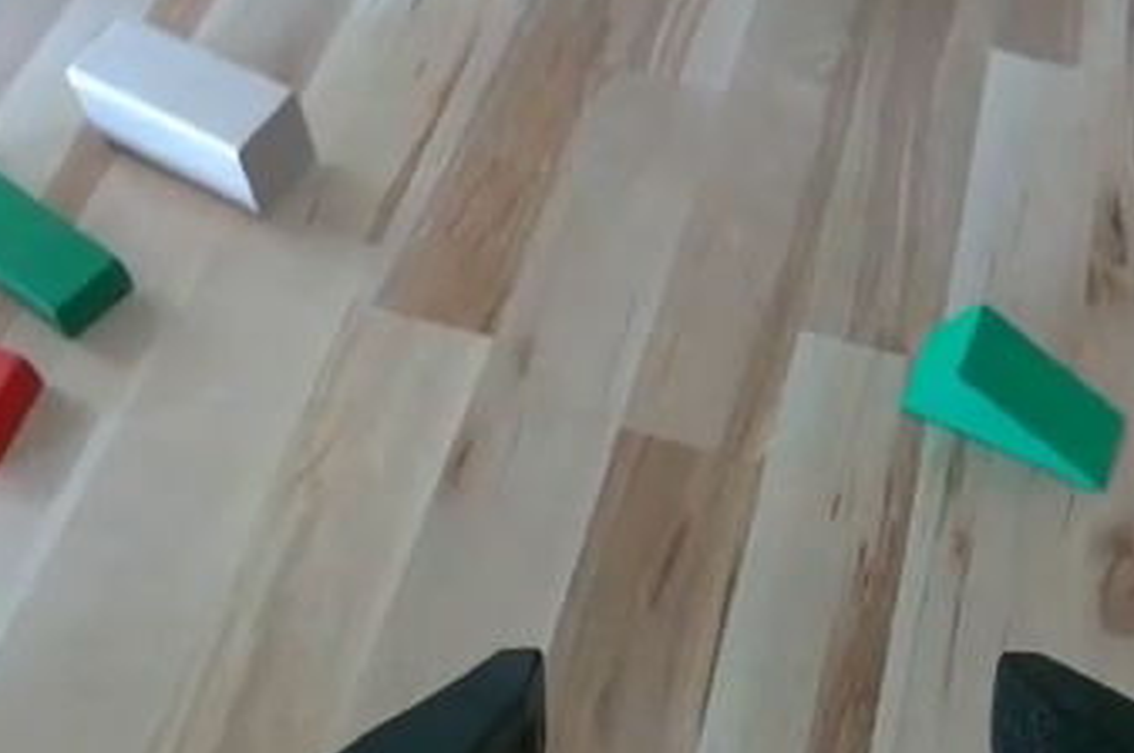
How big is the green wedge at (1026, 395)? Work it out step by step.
Actual size ≈ 6.7 cm
Edge pixels: (924, 349), (1123, 439)
Size in pixels = √((1123 − 924)² + (439 − 349)²) = 218 px
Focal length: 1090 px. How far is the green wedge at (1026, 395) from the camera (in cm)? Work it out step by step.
Depth = focal length × actual size / size in pixels = 1090 × 6.7 / 218 = 33.5 cm
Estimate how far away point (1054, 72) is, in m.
0.398
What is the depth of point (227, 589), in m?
0.289
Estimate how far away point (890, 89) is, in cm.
38.6
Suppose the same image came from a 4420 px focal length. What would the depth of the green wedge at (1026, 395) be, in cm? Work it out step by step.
Depth = focal length × actual size / size in pixels = 4420 × 6.7 / 218 = 135.8 cm
